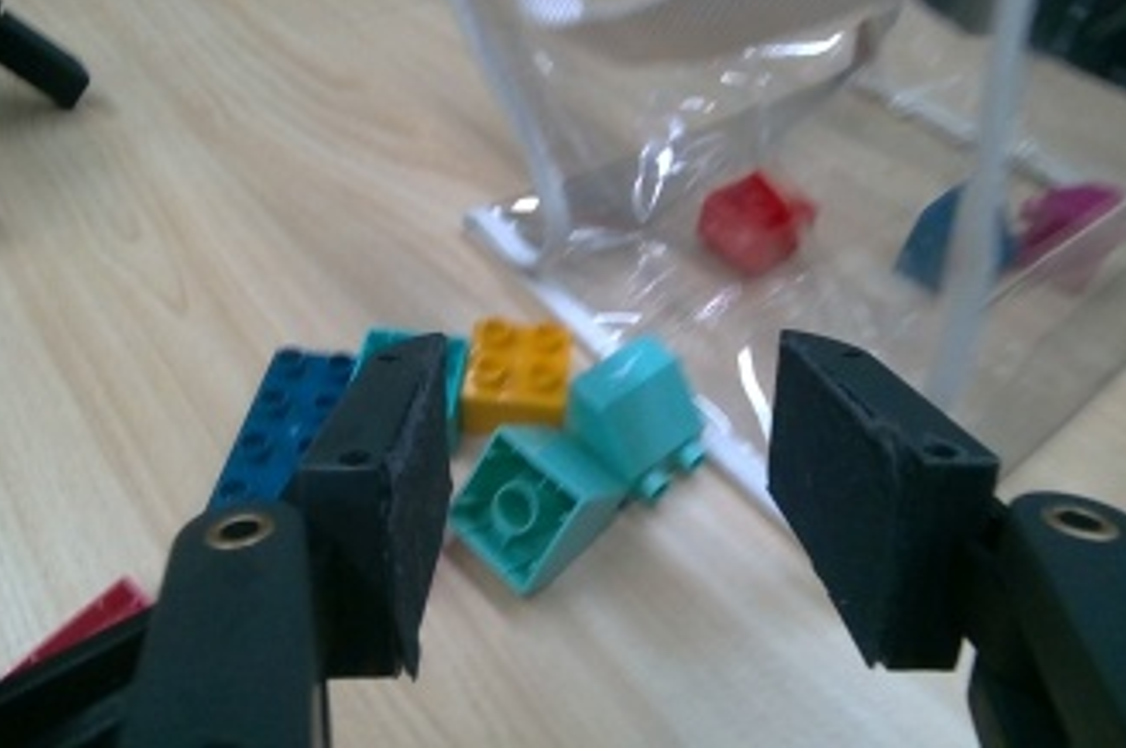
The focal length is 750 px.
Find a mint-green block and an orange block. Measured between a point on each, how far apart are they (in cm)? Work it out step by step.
Mint-green block: pixel (571, 471), depth ≈ 19.8 cm
Orange block: pixel (523, 375), depth ≈ 22.6 cm
Gap across the image ≈ 2.8 cm
Depth gap = 22.6 - 19.8 = 2.8 cm
Total distance = sqrt(gap across the image^2 + depth gap^2) = sqrt(2.8^2 + 2.8^2) = 4.0 cm
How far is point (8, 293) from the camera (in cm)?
26.4
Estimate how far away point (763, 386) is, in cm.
25.5
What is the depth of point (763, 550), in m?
0.214
